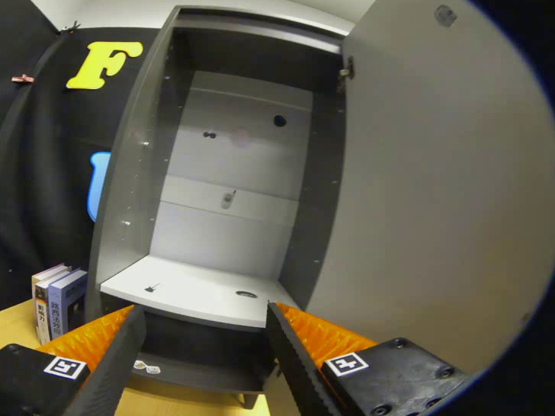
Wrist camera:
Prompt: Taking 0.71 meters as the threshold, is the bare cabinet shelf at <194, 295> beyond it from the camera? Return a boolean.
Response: False

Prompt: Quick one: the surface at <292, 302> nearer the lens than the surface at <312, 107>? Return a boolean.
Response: True

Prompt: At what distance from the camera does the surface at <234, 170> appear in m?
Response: About 0.622 meters.

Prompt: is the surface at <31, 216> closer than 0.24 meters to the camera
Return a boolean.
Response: False

